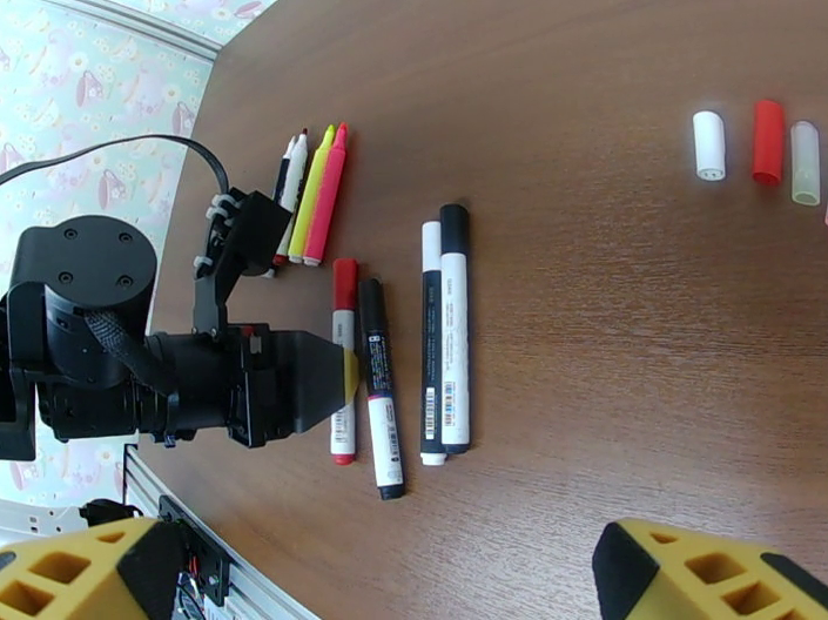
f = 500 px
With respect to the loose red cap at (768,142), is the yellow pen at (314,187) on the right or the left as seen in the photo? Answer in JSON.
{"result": "left"}
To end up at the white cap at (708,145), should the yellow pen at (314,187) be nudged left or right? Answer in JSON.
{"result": "right"}
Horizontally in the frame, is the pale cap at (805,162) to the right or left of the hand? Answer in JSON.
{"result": "right"}
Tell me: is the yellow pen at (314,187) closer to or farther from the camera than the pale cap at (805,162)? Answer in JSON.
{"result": "farther"}
